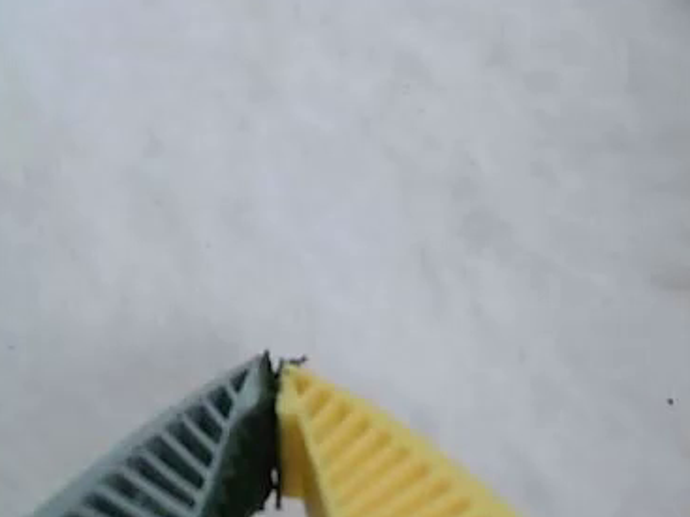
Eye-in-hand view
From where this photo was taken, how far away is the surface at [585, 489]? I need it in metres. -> Its depth is about 0.160 metres.
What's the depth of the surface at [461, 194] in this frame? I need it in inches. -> 7.1 inches, roughly.
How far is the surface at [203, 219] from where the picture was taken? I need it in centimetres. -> The depth is 17.9 centimetres.
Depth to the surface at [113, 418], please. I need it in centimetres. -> Around 16.7 centimetres.
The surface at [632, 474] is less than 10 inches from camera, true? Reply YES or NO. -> YES.
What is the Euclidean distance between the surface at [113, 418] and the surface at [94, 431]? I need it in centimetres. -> Somewhere around 0.4 centimetres.
